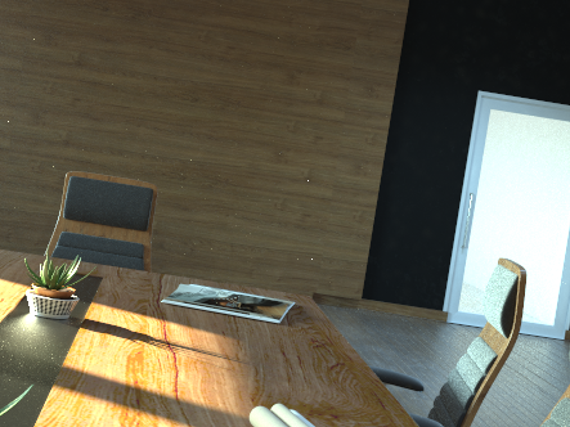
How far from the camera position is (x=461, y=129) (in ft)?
34.7

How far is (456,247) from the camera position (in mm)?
10637

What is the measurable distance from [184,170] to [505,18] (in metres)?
3.27

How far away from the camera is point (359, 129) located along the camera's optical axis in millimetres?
10380

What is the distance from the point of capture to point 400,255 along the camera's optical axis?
34.8 ft

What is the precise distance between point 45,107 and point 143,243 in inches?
220

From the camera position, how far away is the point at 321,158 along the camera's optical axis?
10.4 metres

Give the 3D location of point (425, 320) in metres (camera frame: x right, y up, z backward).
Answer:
(1.28, -0.98, -10.55)

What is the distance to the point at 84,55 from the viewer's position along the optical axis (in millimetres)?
10088

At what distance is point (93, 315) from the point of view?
324 cm

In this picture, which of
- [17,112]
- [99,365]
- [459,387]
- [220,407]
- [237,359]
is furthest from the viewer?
[17,112]

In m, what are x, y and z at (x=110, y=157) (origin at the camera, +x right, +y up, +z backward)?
(-1.57, 0.50, -10.17)

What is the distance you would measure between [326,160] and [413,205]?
93 cm

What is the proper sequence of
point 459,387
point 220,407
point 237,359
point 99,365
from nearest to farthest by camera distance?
1. point 220,407
2. point 99,365
3. point 237,359
4. point 459,387

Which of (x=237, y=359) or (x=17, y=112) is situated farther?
(x=17, y=112)

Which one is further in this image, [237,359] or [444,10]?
[444,10]

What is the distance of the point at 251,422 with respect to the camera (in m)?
2.27

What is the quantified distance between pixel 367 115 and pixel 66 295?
24.5 feet

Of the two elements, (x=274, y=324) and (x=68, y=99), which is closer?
(x=274, y=324)

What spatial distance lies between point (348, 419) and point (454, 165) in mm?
8288

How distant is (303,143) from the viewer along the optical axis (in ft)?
33.9

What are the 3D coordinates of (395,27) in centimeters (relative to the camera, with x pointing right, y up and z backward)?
(100, 169, -1035)

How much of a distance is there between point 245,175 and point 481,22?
2.61 metres
